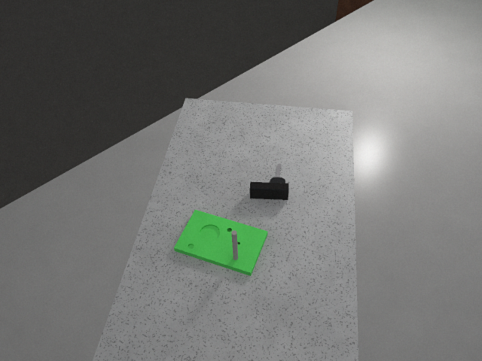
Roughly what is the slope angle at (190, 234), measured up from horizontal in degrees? 0 deg
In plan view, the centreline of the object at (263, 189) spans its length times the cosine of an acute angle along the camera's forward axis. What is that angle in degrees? 85 deg
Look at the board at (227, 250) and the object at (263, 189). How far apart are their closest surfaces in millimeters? 59 millimeters
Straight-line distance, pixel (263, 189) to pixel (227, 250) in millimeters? 122 millimeters
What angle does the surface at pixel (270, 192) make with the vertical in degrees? 2 deg
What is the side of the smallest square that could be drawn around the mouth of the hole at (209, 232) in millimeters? 32 millimeters
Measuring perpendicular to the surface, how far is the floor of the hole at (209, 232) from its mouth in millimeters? 3 millimeters
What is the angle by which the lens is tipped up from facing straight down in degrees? 41 deg
